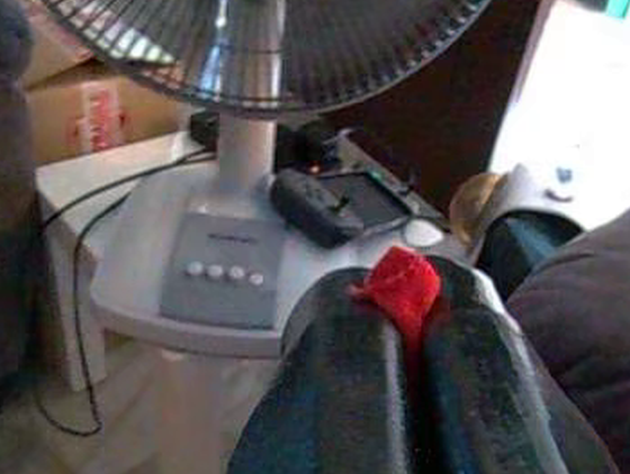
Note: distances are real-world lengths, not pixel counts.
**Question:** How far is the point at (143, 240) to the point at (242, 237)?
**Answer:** ~0.094 m

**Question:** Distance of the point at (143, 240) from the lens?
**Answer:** ~0.692 m

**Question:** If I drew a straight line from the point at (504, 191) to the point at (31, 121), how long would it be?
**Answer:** ~0.716 m

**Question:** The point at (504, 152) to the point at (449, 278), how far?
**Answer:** ~1.257 m

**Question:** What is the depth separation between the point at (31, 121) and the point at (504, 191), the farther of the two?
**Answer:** ~0.375 m

